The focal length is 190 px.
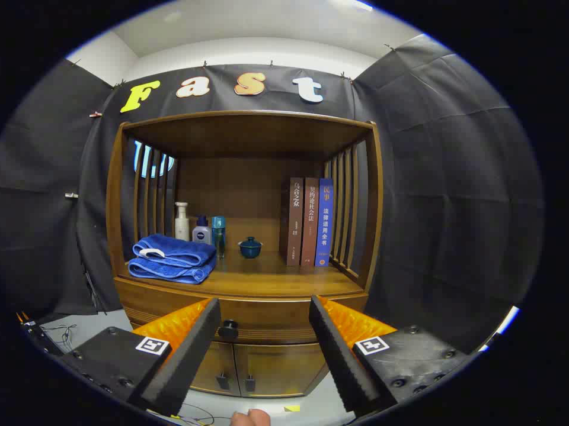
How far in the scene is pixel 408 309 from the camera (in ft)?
2.108

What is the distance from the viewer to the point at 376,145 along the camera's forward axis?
332 mm

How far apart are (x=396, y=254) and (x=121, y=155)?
1098 millimetres

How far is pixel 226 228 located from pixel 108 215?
40.6 centimetres

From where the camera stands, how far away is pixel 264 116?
324 mm

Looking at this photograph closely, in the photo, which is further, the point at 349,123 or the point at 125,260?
the point at 125,260

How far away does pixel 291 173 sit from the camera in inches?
26.11

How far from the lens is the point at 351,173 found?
1.538ft

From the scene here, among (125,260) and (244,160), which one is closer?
(244,160)

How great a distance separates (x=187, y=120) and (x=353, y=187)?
39.8cm

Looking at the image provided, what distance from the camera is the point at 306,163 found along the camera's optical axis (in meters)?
0.668

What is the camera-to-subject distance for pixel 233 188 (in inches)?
25.32

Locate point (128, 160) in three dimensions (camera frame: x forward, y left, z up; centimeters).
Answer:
(87.4, 95.5, 39.4)

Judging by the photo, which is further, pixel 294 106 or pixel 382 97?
pixel 294 106

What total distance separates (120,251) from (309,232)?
0.467m

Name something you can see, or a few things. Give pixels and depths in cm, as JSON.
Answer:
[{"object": "brown wooden countertop", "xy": [274, 278], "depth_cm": 40.5}, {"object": "round black knob", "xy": [228, 329], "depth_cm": 25.3}, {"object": "closed wooden drawer", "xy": [262, 325], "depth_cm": 30.2}, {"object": "folded blue towel", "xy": [171, 258], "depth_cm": 34.4}]

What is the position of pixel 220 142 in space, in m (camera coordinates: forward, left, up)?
(0.468, 0.167, 0.220)

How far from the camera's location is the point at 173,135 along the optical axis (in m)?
0.383
